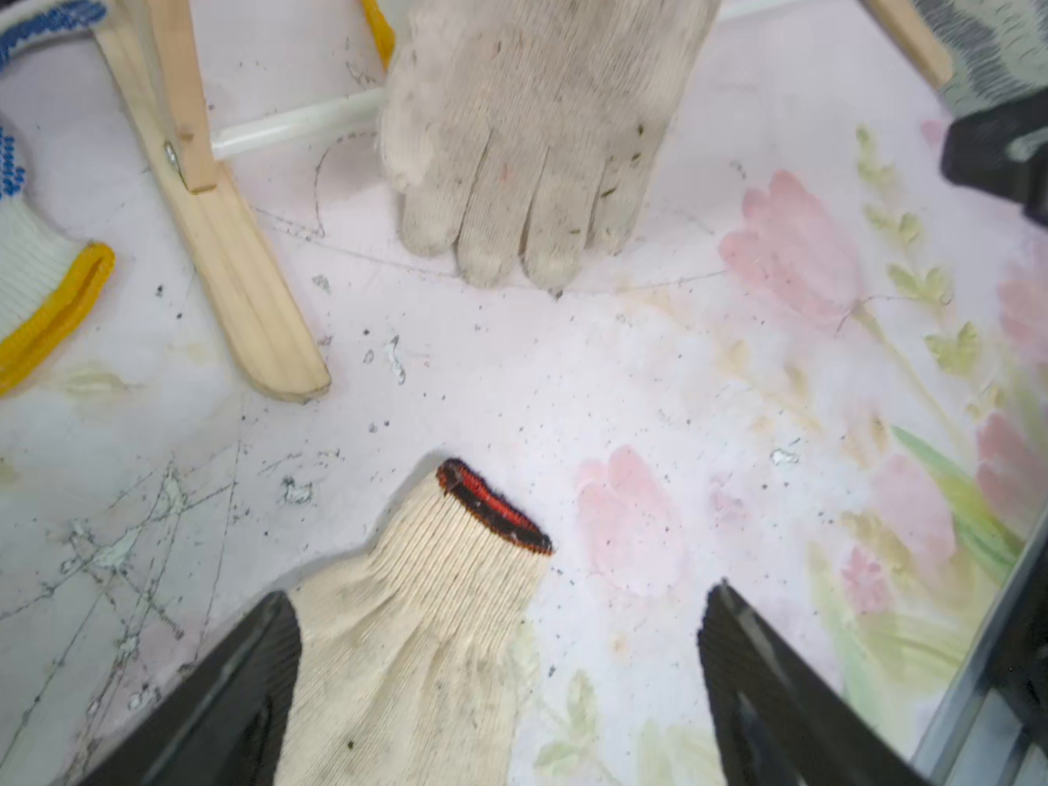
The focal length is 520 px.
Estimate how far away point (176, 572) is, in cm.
19.7
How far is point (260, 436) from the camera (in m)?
0.219
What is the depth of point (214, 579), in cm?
20.0
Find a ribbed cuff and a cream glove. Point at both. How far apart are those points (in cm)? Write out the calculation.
Ribbed cuff: at (476, 539), depth ≈ 22.5 cm
Cream glove: at (411, 644), depth ≈ 20.9 cm
Gap in the image plane ≈ 4.2 cm
Depth gap = 22.5 - 20.9 = 1.6 cm
Straight-line distance = √(gap in the image plane² + depth gap²) = √(4.2² + 1.6²) = 4.5 cm
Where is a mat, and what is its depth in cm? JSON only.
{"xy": [651, 394], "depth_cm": 27.7}
